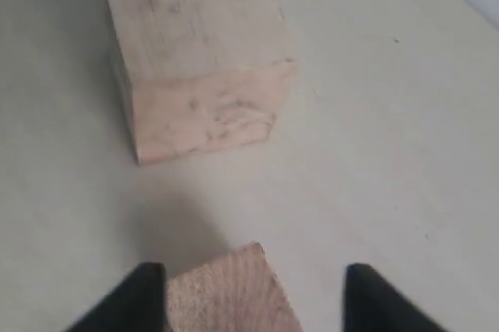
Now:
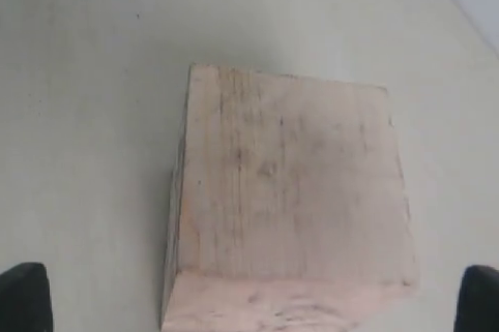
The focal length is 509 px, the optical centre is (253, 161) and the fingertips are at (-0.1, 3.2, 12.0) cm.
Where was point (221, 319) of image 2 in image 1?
[176, 135]
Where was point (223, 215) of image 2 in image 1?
[150, 44]
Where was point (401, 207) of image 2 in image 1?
[276, 12]
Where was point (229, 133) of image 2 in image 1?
out of view
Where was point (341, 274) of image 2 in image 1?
[244, 64]
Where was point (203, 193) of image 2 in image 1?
[132, 32]
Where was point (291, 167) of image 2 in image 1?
[191, 2]
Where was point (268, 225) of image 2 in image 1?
[185, 45]
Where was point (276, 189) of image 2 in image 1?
[184, 20]
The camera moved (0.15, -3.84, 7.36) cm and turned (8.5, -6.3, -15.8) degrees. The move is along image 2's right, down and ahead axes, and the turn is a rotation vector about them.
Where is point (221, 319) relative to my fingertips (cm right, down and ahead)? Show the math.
Match in image 1: (176, 135)
Lens distortion: small
Corrected for the turn = (176, 135) rotated by (-8.5, 6.3, 15.8) degrees = (231, 197)
Parallax in y = 197 − 319 = -122 px
Pixels from centre = 197 − 161 = 36 px
Depth = (focal length × move down − pixels from centre × move ahead) / parallax = (509 × (-3.84) − 36 × 7.36) / (-122) = (-1954.56 − 264.96) / (-122) = -2219.52 / (-122) = 18.2 cm
Right of the camera = (x − centre x) × depth / focal length = (221 − 253) × 18.2 / 509 = -1.1 cm
Down from the camera = (y − centre y) × depth / focal length = (319 − 161) × 18.2 / 509 = 5.6 cm
Offset = (right, down, depth) − fingertips = (-1.1, 5.6, 18.2) − (-0.1, 3.2, 12.0) = (-1.0, 2.4, 6.2) cm
Between the fingers? no
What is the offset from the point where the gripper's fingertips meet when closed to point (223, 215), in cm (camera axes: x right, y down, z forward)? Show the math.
Match in image 1: (150, 44)
Lens distortion: small
Corrected for the turn = (150, 44) rotated by (-8.5, 6.3, 15.8) degrees = (233, 107)
Parallax in y = 107 − 215 = -108 px
Pixels from centre = 107 − 161 = -54 px
Depth = (focal length × move down − pixels from centre × move ahead) / parallax = (509 × (-3.84) − (-54) × 7.36) / (-108) = (-1954.56 − (-397.44)) / (-108) = -1557.12 / (-108) = 14.4 cm
Right of the camera = (x − centre x) × depth / focal length = (223 − 253) × 14.4 / 509 = -0.8 cm
Down from the camera = (y − centre y) × depth / focal length = (215 − 161) × 14.4 / 509 = 1.5 cm
Offset = (right, down, depth) − fingertips = (-0.8, 1.5, 14.4) − (-0.1, 3.2, 12.0) = (-0.7, -1.7, 2.4) cm
Between the fingers? no
